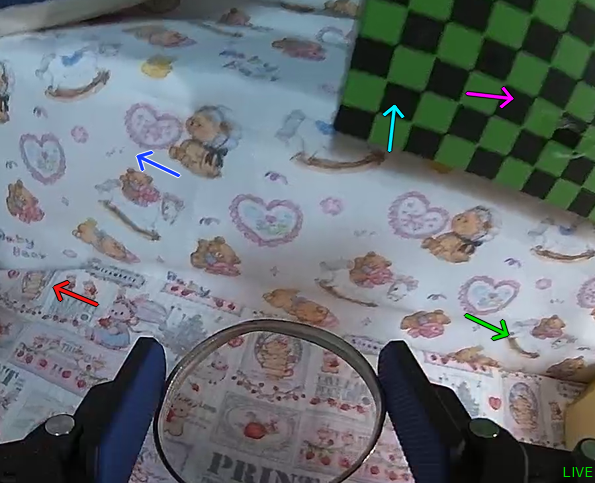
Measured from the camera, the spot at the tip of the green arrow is 0.232 meters away.
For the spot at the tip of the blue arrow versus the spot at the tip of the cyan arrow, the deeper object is the spot at the tip of the blue arrow.
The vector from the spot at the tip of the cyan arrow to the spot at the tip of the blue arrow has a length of 0.126 meters.
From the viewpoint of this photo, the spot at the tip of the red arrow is 0.235 meters away.
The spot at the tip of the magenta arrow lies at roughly 0.120 meters from the camera.
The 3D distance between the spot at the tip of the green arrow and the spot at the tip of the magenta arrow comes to 0.167 meters.
